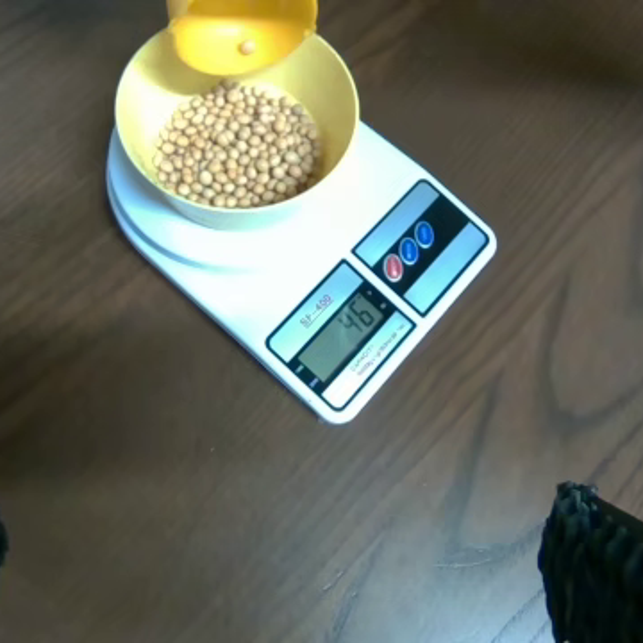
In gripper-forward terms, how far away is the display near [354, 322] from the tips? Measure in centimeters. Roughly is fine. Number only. 21
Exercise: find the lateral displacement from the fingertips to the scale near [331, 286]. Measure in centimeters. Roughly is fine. right by 3
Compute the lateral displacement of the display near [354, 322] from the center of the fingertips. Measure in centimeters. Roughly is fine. right by 4
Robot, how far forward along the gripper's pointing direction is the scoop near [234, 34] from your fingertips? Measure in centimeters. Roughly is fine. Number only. 22
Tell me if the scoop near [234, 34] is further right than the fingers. no
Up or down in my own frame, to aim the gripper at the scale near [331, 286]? down
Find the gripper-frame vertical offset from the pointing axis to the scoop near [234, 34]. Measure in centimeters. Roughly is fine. up by 7
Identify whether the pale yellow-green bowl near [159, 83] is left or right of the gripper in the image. left
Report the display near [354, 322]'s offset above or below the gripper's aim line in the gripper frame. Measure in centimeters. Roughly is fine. down by 7
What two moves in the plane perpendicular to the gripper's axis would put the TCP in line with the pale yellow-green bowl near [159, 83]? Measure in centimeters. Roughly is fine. left by 6 / up by 5
